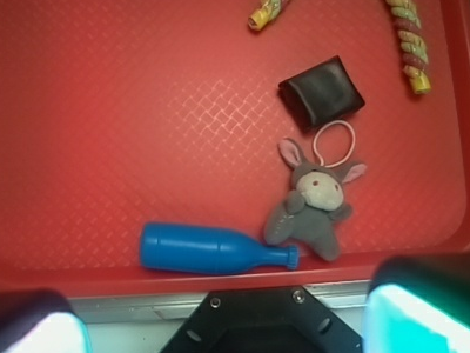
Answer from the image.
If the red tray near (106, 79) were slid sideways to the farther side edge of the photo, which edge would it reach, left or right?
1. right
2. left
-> 1
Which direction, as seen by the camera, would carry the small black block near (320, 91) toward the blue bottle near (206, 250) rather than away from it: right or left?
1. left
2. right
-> 1
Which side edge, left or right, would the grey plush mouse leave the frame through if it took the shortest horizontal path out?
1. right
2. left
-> 1
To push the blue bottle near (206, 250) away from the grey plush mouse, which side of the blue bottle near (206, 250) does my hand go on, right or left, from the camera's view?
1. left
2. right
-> 2
